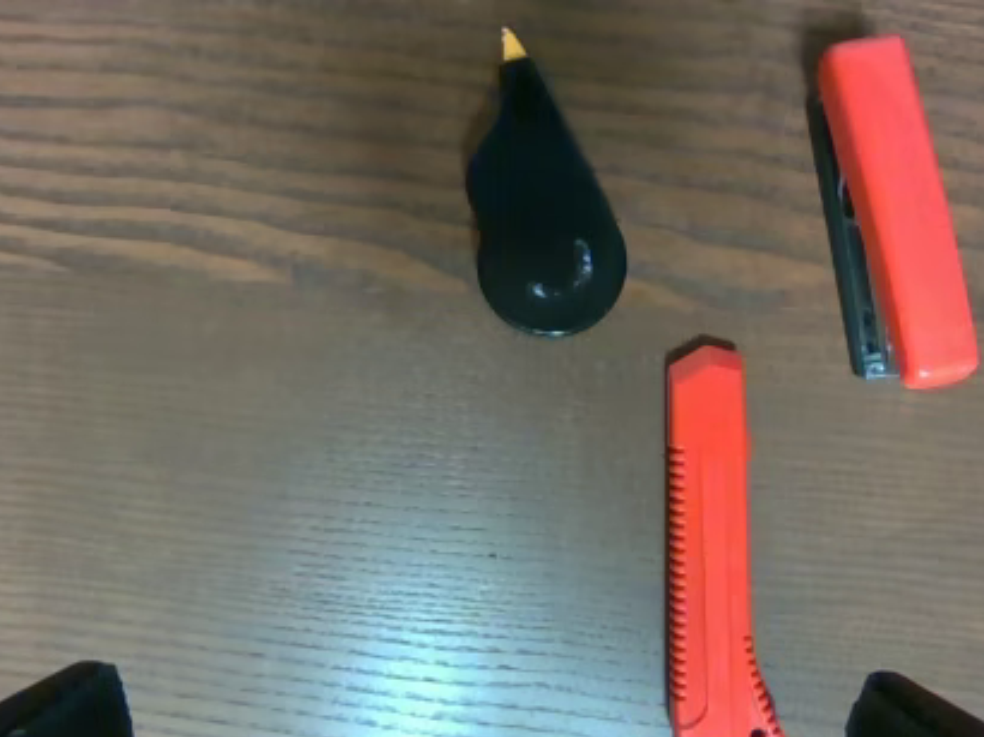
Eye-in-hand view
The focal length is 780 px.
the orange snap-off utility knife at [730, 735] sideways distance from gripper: 8.1 cm right
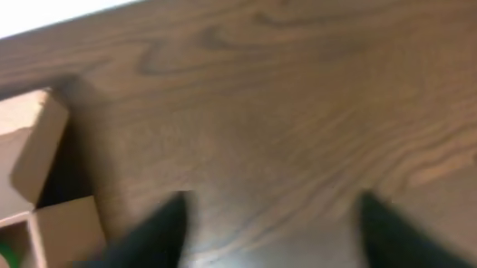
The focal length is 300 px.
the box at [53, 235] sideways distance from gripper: 20.9 cm left
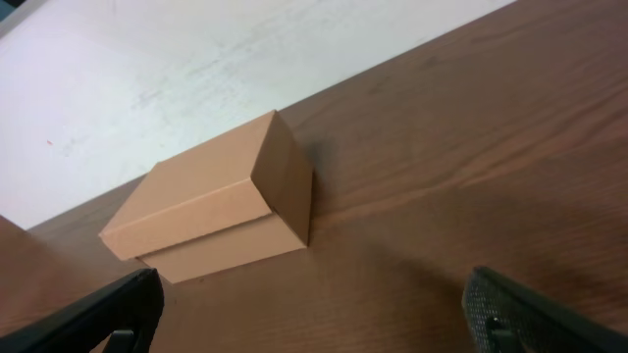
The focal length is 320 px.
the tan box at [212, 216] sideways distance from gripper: 9.3 cm left
